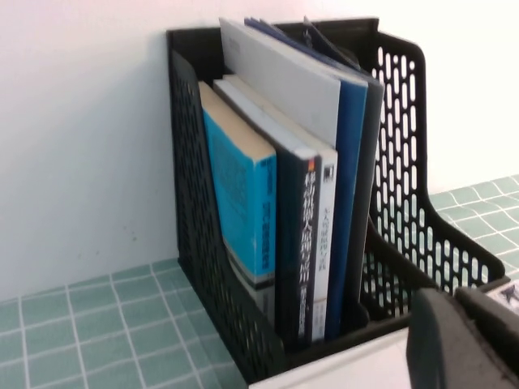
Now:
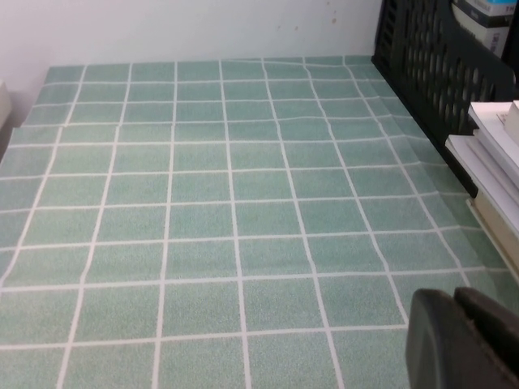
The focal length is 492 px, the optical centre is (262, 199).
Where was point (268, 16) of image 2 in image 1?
[65, 249]
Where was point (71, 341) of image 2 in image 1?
out of view
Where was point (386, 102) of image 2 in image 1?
[193, 319]
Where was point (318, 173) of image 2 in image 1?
out of view
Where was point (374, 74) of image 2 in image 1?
[180, 282]
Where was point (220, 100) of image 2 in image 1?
[21, 360]
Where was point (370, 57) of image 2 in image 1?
[176, 259]
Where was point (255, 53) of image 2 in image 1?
[58, 281]
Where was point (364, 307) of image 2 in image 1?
out of view
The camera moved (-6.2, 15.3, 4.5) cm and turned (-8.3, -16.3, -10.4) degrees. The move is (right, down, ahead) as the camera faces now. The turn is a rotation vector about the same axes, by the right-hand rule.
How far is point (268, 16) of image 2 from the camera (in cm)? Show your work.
Same point in image 1: (65, 249)
Lens distortion: small
Without the rotation = (65, 249) rotated by (8.3, 16.3, 10.4) degrees = (215, 155)
Shift in y = 155 − 16 = 139 px
Pixels from centre = 155 − 199 = -44 px
Depth = (focal length × move down − pixels from centre × move ahead) / shift = (492 × 15.3 − (-44) × 4.5) / 139 = (7527.6 − (-198)) / 139 = 7725.6 / 139 = 55.6 cm
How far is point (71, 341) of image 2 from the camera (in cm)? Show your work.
Same point in image 1: out of view, so can't triangulate
Estimated depth ≈ 28.5 cm
